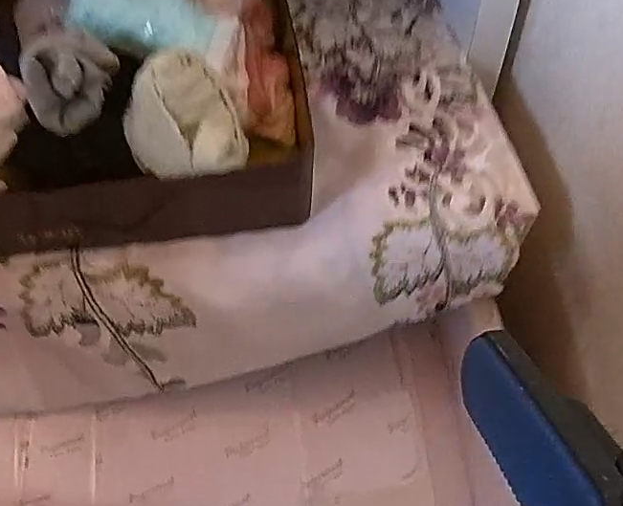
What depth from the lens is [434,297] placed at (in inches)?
13.66

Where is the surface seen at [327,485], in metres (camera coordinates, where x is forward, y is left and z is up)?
(0.363, -0.011, -0.125)

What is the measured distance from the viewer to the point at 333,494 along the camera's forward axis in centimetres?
36.0

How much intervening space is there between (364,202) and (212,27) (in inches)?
4.31

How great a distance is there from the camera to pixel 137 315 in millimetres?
329

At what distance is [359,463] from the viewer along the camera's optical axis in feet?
1.212

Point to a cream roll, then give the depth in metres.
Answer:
(188, 128), 0.287 metres

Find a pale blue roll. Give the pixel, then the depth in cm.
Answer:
(140, 18), 30.7 cm

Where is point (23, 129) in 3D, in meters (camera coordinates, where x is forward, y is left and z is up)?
(0.304, 0.134, 0.055)

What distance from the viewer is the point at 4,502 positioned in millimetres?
356

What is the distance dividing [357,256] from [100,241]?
0.120 m

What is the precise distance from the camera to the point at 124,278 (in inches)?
12.74

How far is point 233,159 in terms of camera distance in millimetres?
292

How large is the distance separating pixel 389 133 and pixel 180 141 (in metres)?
0.118

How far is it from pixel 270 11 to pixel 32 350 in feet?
0.712

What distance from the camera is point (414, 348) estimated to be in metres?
0.401

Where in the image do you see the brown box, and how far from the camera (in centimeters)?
[68,224], 30.6 centimeters

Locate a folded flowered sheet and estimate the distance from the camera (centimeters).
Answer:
(403, 152), 34.8 centimeters
